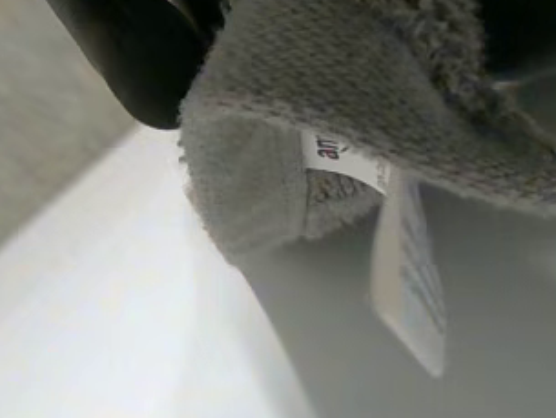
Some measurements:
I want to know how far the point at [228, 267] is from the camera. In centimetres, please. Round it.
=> about 34 cm
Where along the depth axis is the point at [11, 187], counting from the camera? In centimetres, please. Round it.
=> about 63 cm
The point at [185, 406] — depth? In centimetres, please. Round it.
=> about 28 cm
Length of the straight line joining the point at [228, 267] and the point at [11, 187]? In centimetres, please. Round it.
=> about 35 cm
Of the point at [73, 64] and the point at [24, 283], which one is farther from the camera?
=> the point at [73, 64]
